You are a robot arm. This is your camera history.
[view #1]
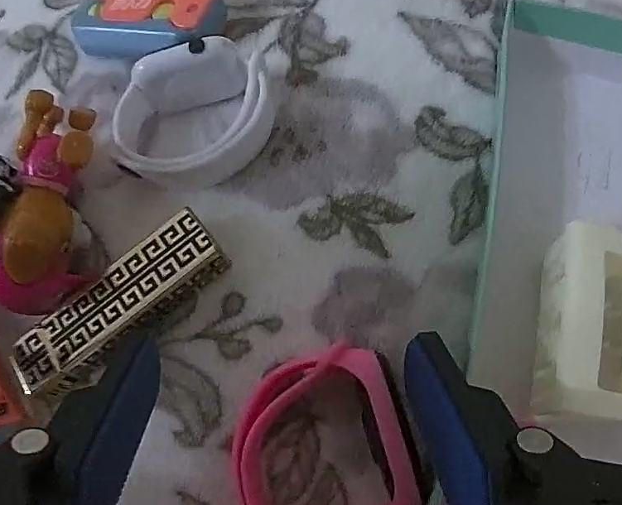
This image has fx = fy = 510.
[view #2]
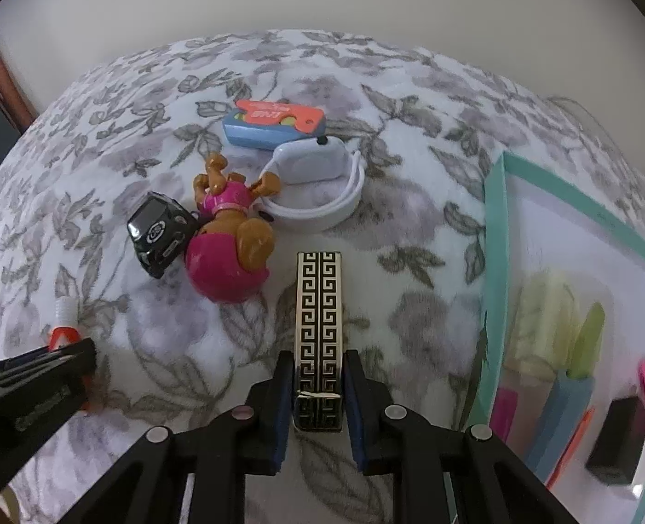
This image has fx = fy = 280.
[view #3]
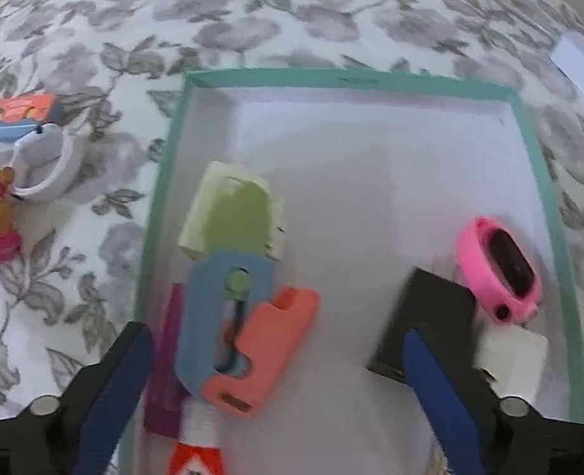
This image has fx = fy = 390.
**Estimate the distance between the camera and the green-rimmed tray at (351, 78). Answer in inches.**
9 in.

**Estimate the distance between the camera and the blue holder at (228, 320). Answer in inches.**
7 in.

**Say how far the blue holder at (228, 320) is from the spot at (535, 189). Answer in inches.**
8 in.

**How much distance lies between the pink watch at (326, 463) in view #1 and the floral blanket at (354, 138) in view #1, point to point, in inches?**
4 in.

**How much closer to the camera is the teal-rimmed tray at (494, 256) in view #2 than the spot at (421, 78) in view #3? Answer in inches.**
4 in.

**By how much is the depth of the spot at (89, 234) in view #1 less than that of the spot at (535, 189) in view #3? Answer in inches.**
2 in.

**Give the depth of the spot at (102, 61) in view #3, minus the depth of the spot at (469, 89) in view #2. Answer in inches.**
2 in.

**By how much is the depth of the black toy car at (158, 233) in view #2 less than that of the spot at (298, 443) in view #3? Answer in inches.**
3 in.

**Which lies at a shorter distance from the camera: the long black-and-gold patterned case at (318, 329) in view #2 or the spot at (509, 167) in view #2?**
The long black-and-gold patterned case at (318, 329) in view #2.

